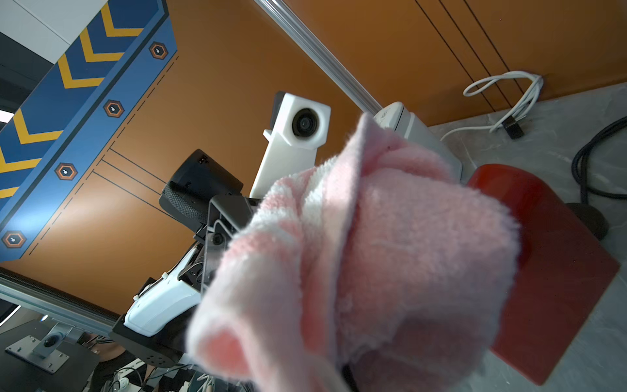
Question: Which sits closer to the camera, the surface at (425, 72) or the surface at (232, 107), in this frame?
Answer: the surface at (425, 72)

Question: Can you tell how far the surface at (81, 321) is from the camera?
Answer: 600 millimetres

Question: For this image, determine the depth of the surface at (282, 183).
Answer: 81 millimetres

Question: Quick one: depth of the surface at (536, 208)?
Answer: 249 millimetres

